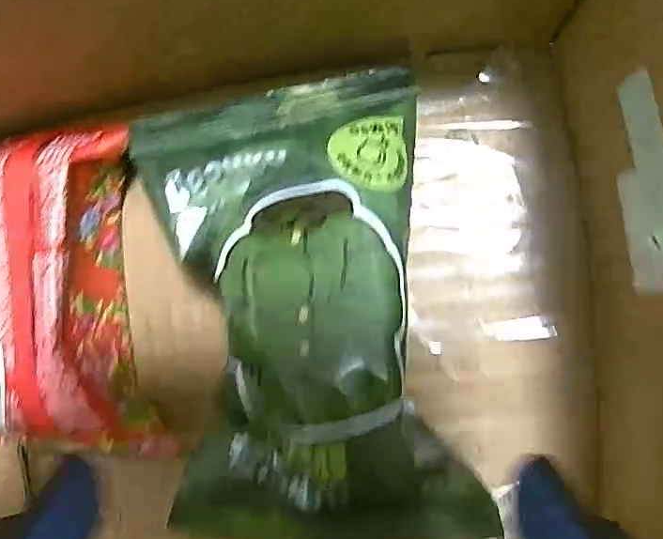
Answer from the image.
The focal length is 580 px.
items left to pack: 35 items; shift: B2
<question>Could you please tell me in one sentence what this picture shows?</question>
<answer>A green packet and a red floral-patterned item are lying inside a cardboard box, with two dark blue gripper fingers at the bottom edge.</answer>
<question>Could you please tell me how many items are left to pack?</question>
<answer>35 items</answer>
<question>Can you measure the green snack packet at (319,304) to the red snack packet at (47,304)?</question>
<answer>roughly 82 millimeters</answer>
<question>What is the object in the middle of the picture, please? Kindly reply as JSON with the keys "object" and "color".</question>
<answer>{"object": "packet", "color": "green"}</answer>
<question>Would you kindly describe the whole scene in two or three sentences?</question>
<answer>The view looks down into a cardboard box with shiny clear tape on its bottom. A dark green packet with a white-outlined design and a yellow-green badge lies in the middle, and a red item with a flower pattern sits to its left. The blurry dark blue tips of a gripper are visible at the two lower corners.</answer>
